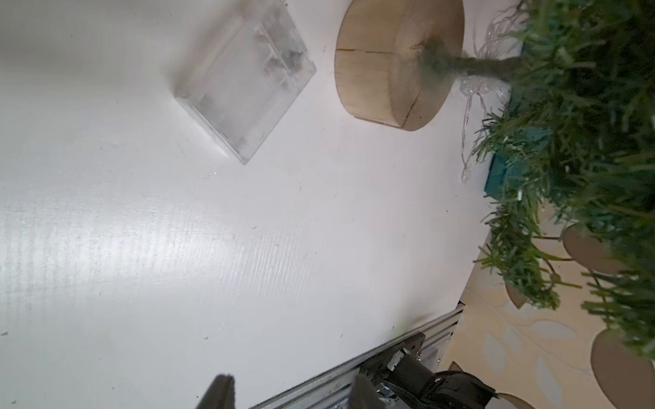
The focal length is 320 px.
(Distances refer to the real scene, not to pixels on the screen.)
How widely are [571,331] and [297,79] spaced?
73.9cm

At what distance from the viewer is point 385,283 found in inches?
17.15

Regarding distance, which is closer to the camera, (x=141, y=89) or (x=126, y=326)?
(x=141, y=89)

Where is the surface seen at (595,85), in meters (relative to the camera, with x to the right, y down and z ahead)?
(0.120, -0.050, 0.160)

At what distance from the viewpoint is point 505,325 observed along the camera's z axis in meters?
0.737

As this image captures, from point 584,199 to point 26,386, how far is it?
0.303 meters

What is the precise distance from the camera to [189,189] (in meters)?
0.190

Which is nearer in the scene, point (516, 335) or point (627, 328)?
point (627, 328)

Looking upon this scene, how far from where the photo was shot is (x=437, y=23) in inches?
9.11

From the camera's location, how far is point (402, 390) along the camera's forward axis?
495mm

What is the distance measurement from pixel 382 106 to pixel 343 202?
0.337 feet

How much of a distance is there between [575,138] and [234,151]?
17.8cm

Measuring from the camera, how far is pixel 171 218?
18.8 cm

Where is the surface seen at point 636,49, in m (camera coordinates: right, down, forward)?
(0.129, -0.061, 0.151)

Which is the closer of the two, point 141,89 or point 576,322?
point 141,89

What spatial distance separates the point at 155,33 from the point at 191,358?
0.213 meters

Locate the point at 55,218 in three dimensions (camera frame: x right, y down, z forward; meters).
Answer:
(-0.136, 0.006, 0.144)

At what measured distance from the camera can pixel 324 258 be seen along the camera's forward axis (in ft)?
1.042

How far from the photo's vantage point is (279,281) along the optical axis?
0.281 m

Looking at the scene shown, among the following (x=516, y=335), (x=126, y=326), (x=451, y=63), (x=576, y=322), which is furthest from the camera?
(x=516, y=335)

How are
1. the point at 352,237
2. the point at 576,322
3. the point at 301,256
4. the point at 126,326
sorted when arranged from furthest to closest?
1. the point at 576,322
2. the point at 352,237
3. the point at 301,256
4. the point at 126,326

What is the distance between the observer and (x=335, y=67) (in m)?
0.243
